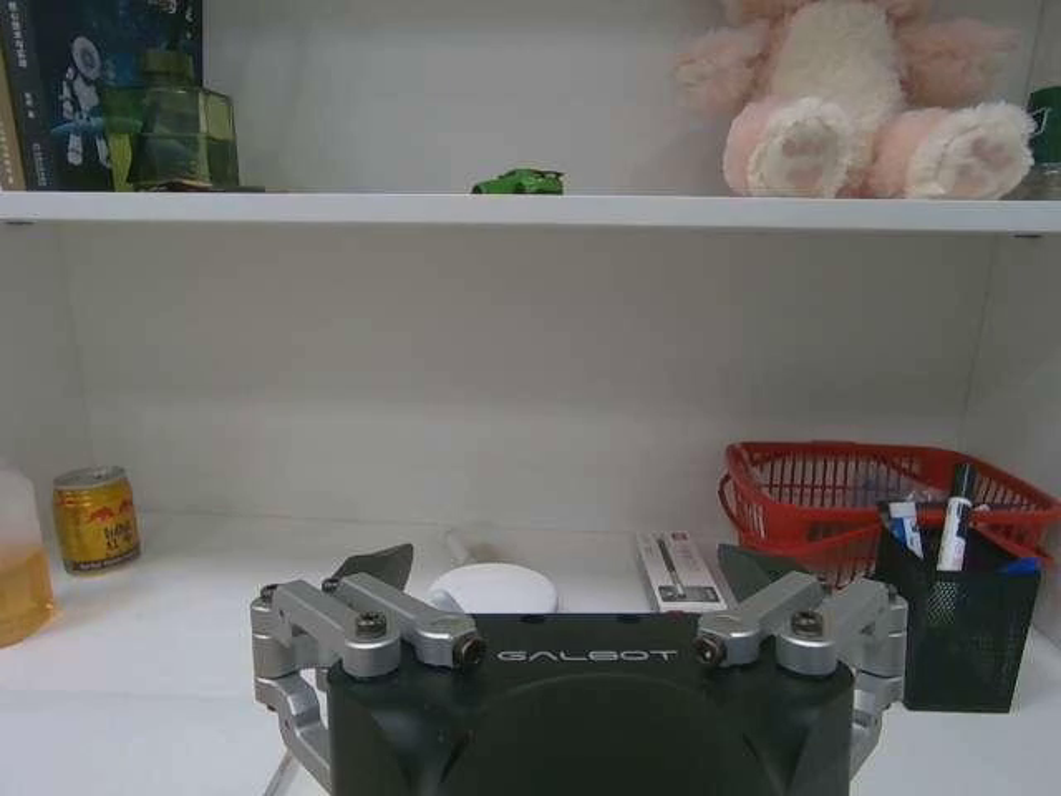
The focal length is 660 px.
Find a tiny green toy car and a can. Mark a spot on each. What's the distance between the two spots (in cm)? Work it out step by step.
Tiny green toy car: at (521, 181), depth ≈ 49.2 cm
Can: at (96, 529), depth ≈ 61.3 cm
Difference in the image plane ≈ 49.4 cm
Depth difference = 61.3 - 49.2 = 12.1 cm
Total distance = √(difference in the image plane² + depth difference²) = √(49.4² + 12.1²) = 50.9 cm
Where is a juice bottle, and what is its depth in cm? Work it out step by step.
Pixel: (27, 606)
Edge pixels: (27, 478), (27, 635)
Apparent size = 635 - 478 = 157 px
Actual size ≈ 12.8 cm
Distance = focal length · actual size / apparent size = 660 · 12.8 / 157 = 53.8 cm
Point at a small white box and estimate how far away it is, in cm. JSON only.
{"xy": [683, 584], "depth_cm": 58.1}
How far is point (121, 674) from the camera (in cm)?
48.8
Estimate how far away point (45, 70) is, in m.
0.481
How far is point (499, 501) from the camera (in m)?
0.734
